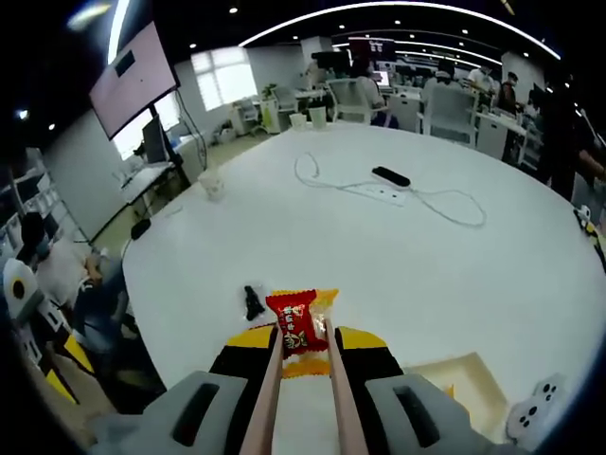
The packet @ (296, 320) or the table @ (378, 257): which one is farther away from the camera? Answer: Looks like the table.
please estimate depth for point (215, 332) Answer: Looks like 10.8 inches.
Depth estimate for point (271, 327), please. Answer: It's 3.9 inches away.
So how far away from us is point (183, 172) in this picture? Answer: 34.4 inches or so.
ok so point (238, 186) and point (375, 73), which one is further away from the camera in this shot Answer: Looks like point (375, 73).
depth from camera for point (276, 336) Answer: Estimated at 3.7 inches.
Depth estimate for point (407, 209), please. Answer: Its depth is about 15.8 inches.
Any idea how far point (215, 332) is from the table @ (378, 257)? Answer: Around 11.9 inches.
